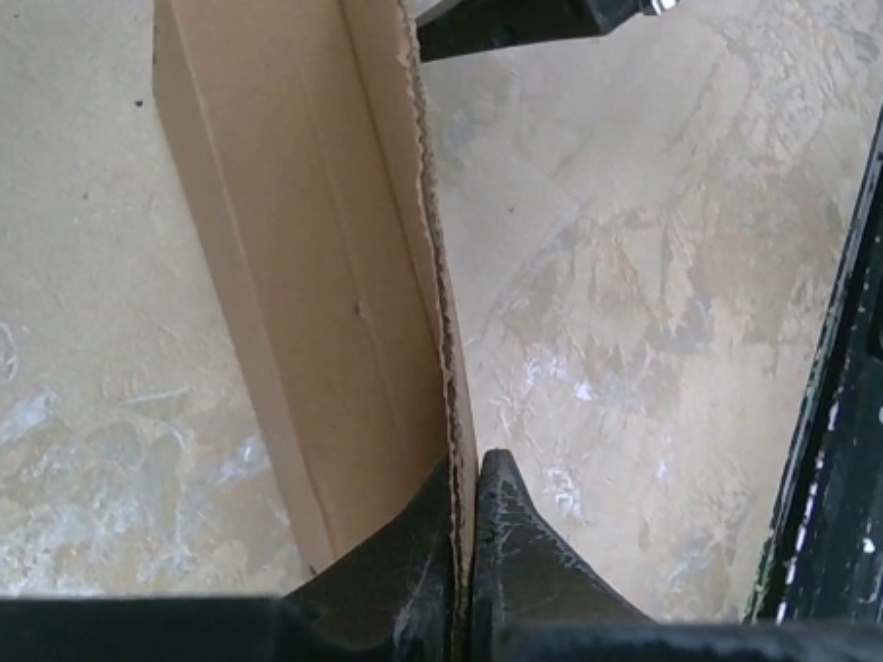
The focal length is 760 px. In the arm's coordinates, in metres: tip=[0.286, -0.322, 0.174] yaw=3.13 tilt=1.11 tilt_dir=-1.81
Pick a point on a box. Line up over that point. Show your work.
Box: at (286, 53)
Where the gripper would land: (322, 493)
Gap right in the image ≈ -0.039 m
Gap up in the image ≈ 0.101 m
Image right, in the arm's axes = (cos(yaw), sin(yaw)) = (cos(3.13), sin(3.13)) = (-1.000, 0.012)
Image up, in the arm's axes = (-sin(yaw), cos(yaw)) = (-0.012, -1.000)
Move = gap right × image right + gap up × image up = -0.039 × (-1.000, 0.012) + 0.101 × (-0.012, -1.000) = (0.038, -0.101) m
Goal = tip + move = (0.286, -0.322) + (0.038, -0.101) = (0.324, -0.423) m
Length of the move = √(0.038² + (-0.101)²) = 0.108 m
Already lined up (within 0.02 m)? 0.108 ≥ 0.02, so no
